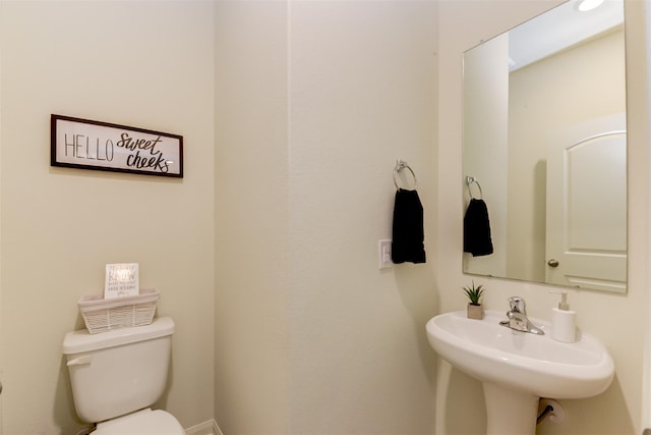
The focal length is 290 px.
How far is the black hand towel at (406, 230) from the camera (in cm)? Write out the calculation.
Endpoints: (407, 189), (408, 262)
Physical span: about 30.0 cm
Span in pixels = sqrt((408 - 407)^2 + (262 - 189)^2) = 73 px
Distance from the camera = focal length * physical span / span in pixels = 290 * 30.0 / 73 = 119.2 cm
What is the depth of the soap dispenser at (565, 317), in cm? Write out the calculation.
Endpoints: (562, 291), (564, 342)
Physical span: about 17.3 cm
Span in pixels = sqrt((564 - 562)^2 + (342 - 291)^2) = 51 px
Distance from the camera = focal length * physical span / span in pixels = 290 * 17.3 / 51 = 98.4 cm
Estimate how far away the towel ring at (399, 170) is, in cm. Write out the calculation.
Endpoints: (398, 159), (398, 189)
Physical span: about 12.9 cm
Span in pixels = 189 - 159 = 30 px
Distance from the camera = focal length * physical span / span in pixels = 290 * 12.9 / 30 = 124.7 cm
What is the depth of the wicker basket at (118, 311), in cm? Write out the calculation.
Endpoints: (78, 308), (159, 298)
Physical span: about 36.4 cm
Span in pixels = sqrt((159 - 78)^2 + (308 - 298)^2) = 82 px
Distance from the camera = focal length * physical span / span in pixels = 290 * 36.4 / 82 = 128.7 cm
